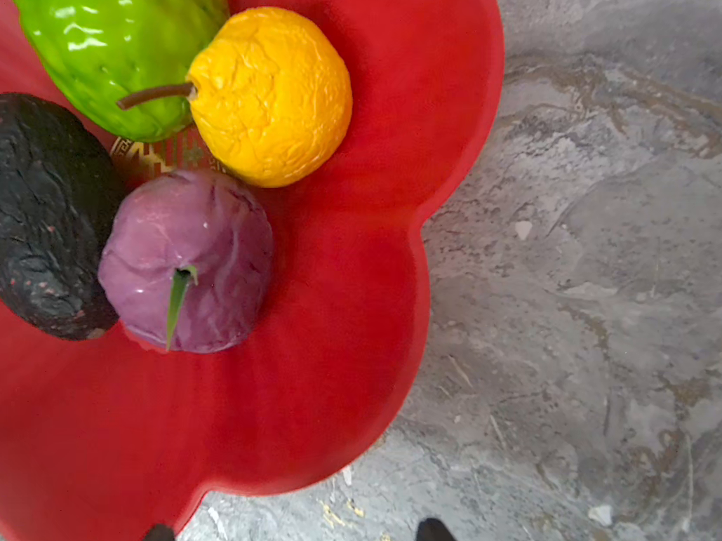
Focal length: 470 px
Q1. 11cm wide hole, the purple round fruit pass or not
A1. Yes

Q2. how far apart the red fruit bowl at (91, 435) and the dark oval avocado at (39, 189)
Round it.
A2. Estimated: 8cm.

